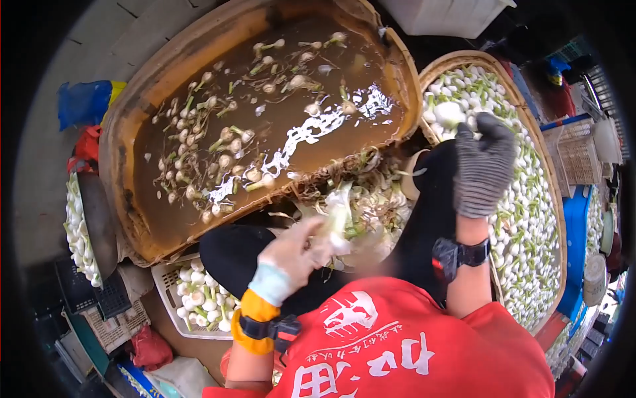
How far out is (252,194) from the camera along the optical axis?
601 millimetres

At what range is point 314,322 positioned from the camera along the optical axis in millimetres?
288

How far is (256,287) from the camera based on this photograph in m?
0.269

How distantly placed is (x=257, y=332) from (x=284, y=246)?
0.140 metres

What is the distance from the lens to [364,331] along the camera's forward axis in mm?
241

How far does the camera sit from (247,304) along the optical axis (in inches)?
10.22

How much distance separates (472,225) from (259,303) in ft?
0.983

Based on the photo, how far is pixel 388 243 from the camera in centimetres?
57.9

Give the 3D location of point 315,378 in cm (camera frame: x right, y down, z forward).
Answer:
(-0.9, 18.6, 17.0)

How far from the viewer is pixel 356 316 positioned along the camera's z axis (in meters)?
0.277

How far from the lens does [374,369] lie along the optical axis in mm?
169

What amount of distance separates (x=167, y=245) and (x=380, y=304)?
2.594 feet

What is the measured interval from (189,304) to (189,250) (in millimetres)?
233

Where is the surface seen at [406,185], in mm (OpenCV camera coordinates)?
(268, -84, 625)

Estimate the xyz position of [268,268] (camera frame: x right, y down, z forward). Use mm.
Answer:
(-79, 81, 276)

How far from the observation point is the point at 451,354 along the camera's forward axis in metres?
0.154

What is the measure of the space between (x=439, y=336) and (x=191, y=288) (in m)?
0.776

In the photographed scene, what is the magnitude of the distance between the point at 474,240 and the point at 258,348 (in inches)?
13.50
